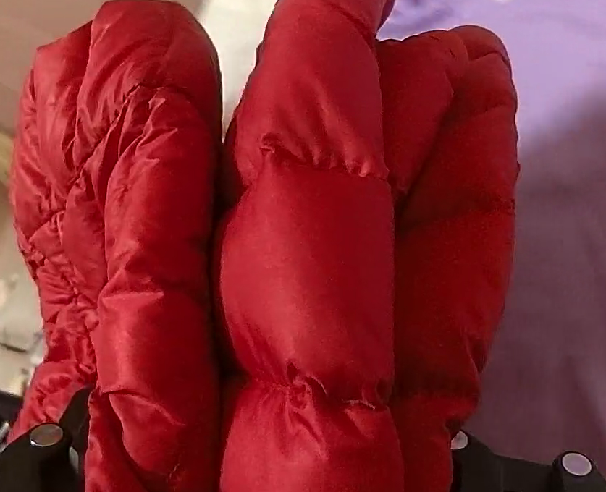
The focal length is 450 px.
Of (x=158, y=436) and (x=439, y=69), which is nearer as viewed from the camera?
(x=158, y=436)

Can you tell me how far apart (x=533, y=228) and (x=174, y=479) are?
0.158 metres

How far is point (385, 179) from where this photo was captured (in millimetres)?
73

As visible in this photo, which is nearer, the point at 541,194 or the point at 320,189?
the point at 320,189

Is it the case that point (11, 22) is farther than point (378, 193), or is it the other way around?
point (11, 22)

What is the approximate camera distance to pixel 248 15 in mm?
522

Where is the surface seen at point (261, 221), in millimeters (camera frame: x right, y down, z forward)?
(-7, -4, 71)

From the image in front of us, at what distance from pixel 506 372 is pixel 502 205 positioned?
0.085 m

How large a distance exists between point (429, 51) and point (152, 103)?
0.062 meters

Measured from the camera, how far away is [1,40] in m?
1.304

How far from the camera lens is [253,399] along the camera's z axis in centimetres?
7.0

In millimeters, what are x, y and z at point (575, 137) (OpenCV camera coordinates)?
(117, -45, 163)

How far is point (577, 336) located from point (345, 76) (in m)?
0.114

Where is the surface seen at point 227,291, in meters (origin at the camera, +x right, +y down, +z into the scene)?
(-0.013, 0.008, 0.075)

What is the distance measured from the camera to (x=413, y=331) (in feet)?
0.267

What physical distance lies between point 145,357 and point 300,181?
3.8 cm

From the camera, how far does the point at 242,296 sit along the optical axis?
7.2 centimetres

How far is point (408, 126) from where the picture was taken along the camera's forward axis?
0.284 feet

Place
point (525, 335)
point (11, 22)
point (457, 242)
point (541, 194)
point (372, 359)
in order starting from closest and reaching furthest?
point (372, 359)
point (457, 242)
point (525, 335)
point (541, 194)
point (11, 22)

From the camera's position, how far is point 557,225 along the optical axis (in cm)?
15.4

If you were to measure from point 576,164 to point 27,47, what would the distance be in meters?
1.778

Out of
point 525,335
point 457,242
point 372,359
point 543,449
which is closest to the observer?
point 372,359

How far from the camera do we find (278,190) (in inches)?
2.75
